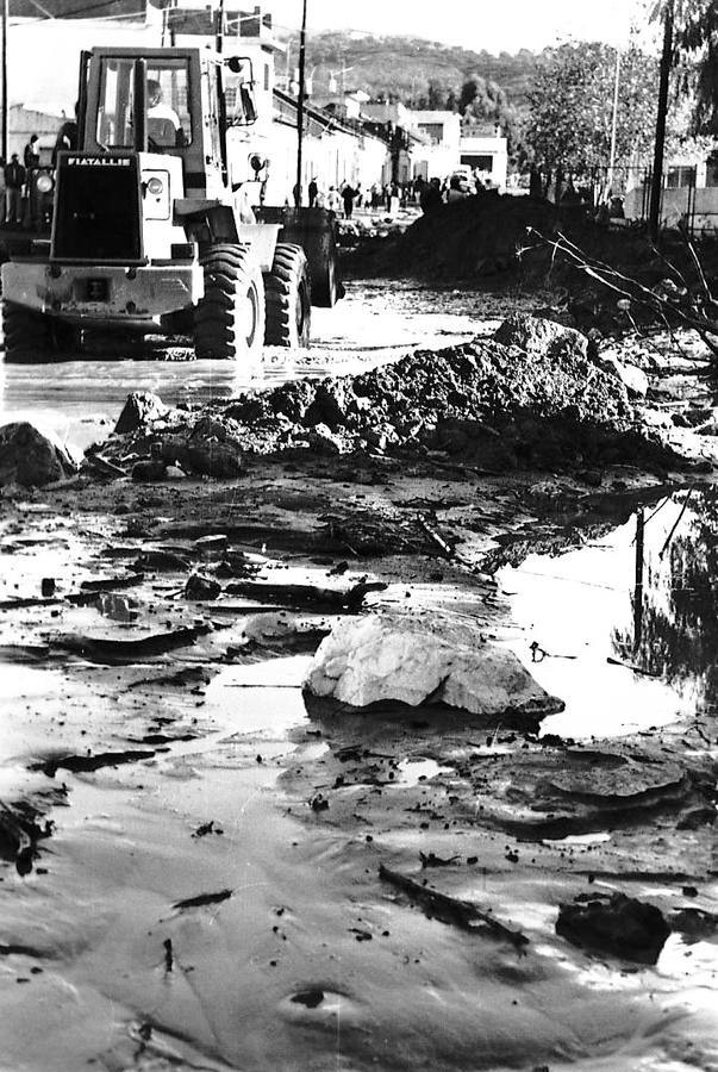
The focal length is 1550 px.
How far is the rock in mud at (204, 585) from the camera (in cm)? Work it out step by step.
Edges: (183, 588), (221, 588)
Real size ≈ 17.5 cm
Apparent size = 221 - 183 = 38 px
Depth = focal length * real size / apparent size = 1550 * 17.5 / 38 = 713.8 cm
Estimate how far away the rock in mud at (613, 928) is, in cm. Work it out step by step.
Edges: (559, 907), (664, 945)
Real size ≈ 27.1 cm
Apparent size = sqrt((664 - 559)^2 + (945 - 907)^2) = 112 px
Depth = focal length * real size / apparent size = 1550 * 27.1 / 112 = 375.0 cm
